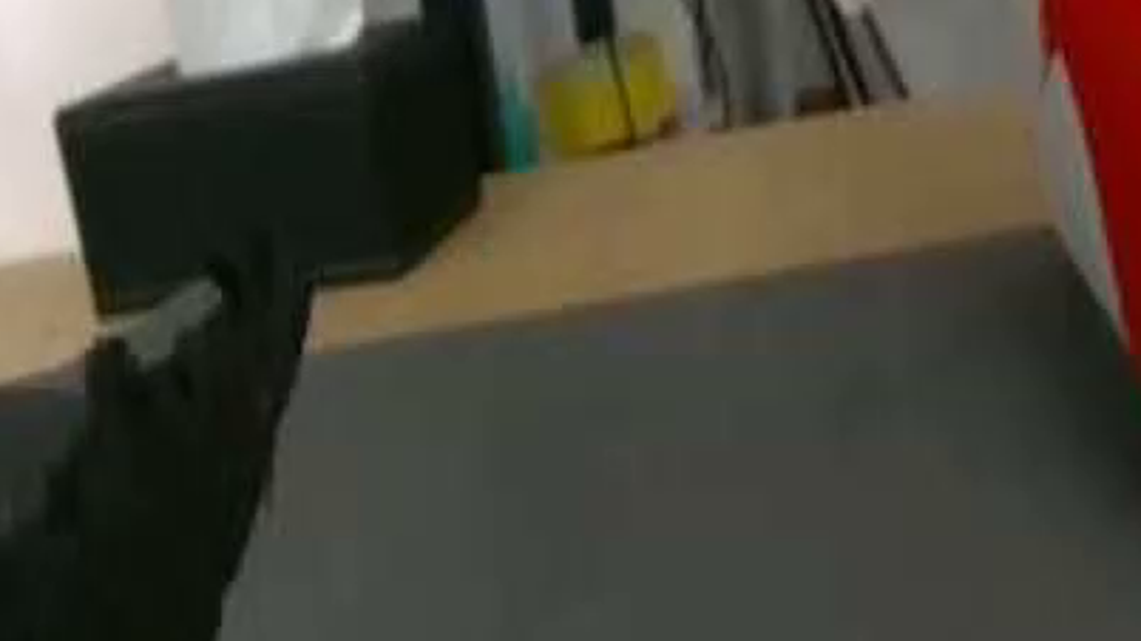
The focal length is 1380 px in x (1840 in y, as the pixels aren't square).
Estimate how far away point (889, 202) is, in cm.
72.6
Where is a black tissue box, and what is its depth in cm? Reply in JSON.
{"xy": [336, 154], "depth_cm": 75.5}
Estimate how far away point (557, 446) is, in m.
0.546
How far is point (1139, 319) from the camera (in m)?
0.394
